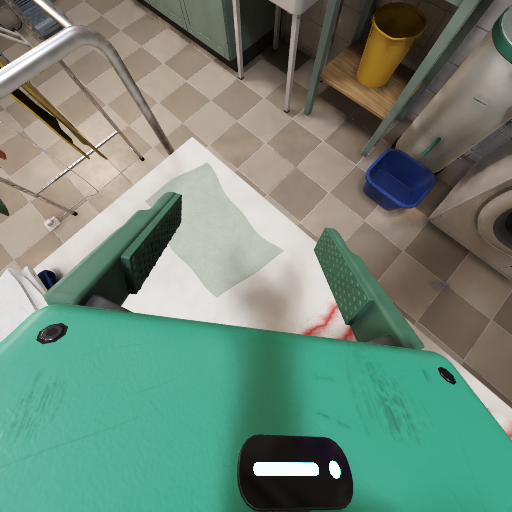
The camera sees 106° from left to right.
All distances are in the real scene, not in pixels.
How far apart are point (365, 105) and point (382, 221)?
0.709 metres

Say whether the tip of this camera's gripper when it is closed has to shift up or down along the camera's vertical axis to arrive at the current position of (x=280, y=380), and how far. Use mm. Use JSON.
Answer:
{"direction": "down", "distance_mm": 50}

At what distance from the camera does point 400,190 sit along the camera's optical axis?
4.317ft

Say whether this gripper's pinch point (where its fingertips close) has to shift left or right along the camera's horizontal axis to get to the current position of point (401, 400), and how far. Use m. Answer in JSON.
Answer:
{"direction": "right", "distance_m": 0.034}

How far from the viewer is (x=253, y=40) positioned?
4.973 feet

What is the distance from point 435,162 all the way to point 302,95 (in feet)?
3.501

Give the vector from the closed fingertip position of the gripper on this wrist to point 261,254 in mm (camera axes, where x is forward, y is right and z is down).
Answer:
(279, 13, 20)

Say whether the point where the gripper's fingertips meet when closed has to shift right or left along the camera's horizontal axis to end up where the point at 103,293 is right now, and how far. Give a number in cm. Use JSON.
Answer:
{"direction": "left", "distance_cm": 5.2}

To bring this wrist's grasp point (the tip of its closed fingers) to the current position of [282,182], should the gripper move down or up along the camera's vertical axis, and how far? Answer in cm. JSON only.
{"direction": "up", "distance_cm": 49.4}

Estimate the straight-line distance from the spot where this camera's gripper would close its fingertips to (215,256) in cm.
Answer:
29.6

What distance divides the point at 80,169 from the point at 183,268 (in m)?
1.663

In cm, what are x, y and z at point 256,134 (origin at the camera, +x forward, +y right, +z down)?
(145.7, 0.4, -91.6)

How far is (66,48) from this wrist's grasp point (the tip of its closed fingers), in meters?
0.452

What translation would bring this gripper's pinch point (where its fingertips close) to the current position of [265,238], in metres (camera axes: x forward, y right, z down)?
(0.288, 0.022, -0.016)

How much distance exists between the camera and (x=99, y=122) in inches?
60.04

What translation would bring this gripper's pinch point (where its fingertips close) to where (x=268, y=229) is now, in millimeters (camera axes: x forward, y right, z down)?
(292, 29, -37)

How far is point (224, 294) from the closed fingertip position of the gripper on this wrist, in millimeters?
290

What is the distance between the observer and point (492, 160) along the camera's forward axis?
3.652ft

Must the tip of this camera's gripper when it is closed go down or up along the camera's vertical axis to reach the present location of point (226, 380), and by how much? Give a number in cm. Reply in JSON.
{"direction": "down", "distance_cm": 4.8}

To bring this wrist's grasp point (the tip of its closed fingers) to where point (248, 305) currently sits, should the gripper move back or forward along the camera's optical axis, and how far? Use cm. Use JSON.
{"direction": "forward", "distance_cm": 25.6}
